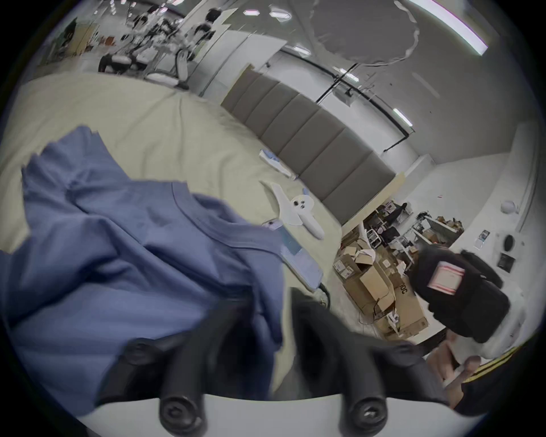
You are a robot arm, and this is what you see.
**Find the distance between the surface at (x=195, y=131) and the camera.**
About 14.7in

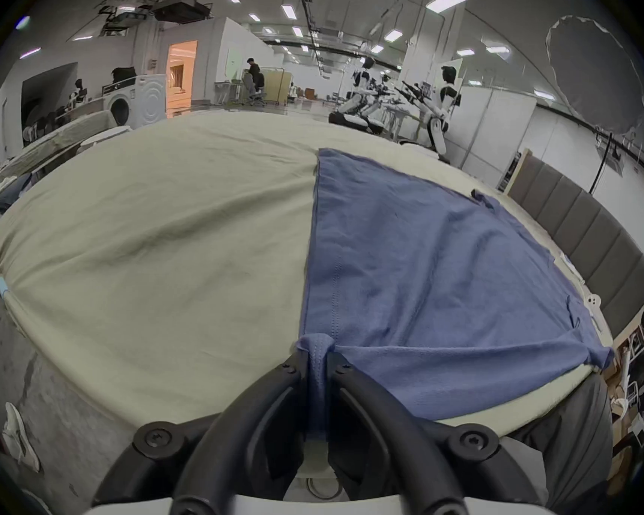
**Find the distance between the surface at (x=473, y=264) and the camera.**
About 8.2in

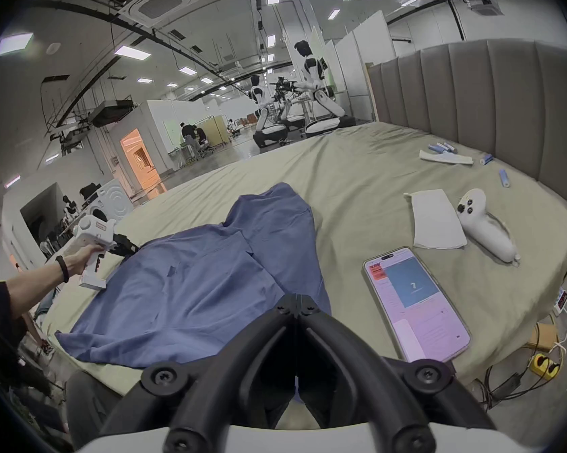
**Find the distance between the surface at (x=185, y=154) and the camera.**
About 269.9in

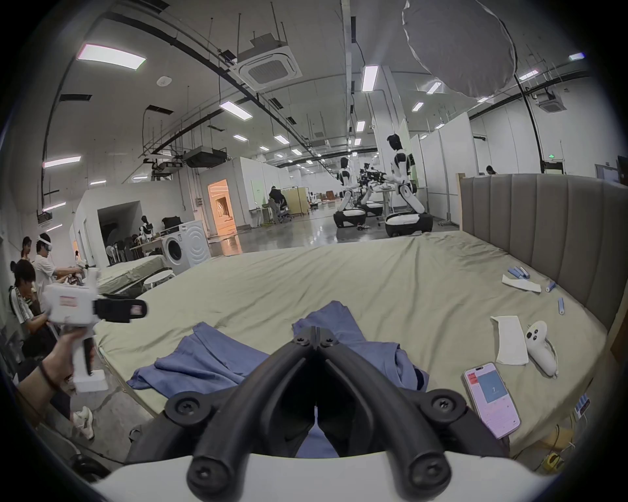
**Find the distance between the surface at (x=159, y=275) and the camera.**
About 52.2in

